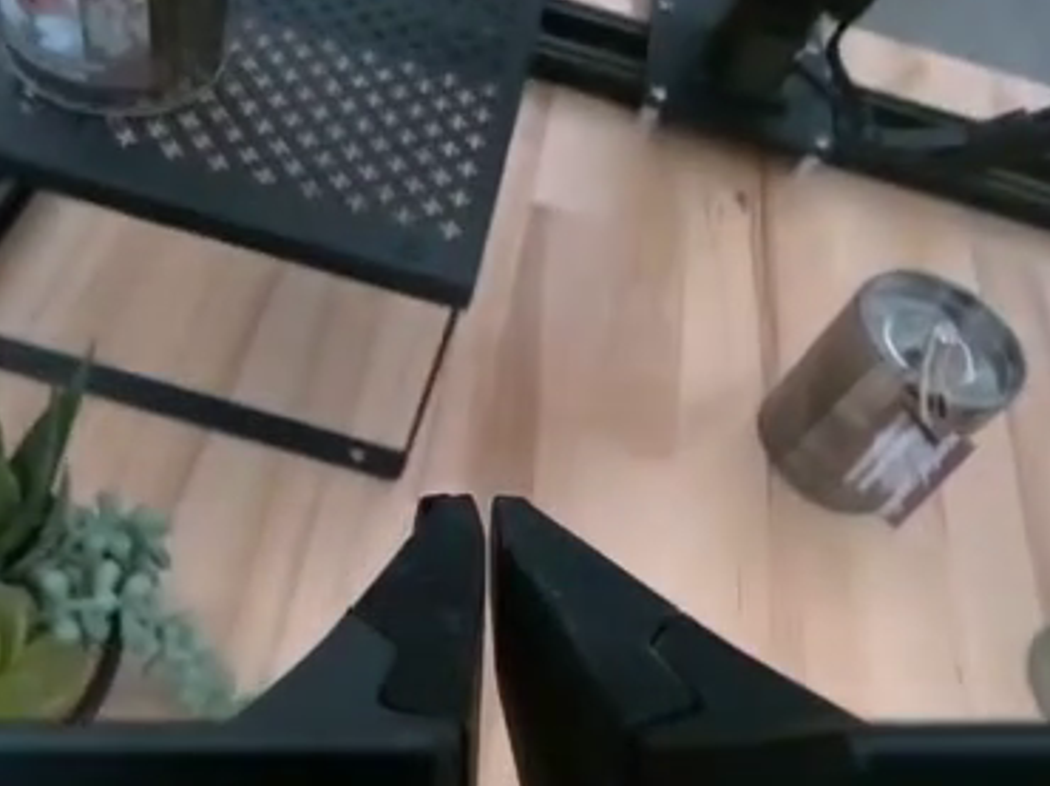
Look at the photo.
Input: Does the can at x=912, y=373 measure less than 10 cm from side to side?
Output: Yes
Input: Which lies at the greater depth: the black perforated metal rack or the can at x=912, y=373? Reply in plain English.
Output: Seen from the camera, of the black perforated metal rack and the can at x=912, y=373 the further one is the can.
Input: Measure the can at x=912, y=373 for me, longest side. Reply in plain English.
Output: Lengthwise, the can at x=912, y=373 comes in at around 11.2 cm.
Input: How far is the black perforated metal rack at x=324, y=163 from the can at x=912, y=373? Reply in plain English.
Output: The estimated distance from the can at x=912, y=373 to the black perforated metal rack at x=324, y=163 is 25.0 cm.
